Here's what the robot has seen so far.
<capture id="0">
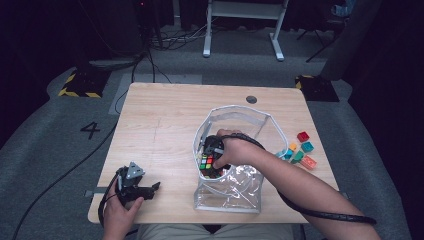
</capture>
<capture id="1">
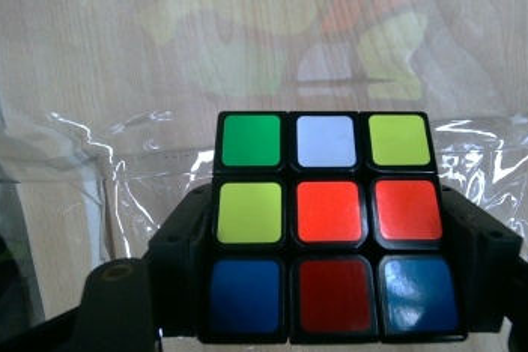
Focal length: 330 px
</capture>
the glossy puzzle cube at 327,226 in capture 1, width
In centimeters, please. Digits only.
5.3
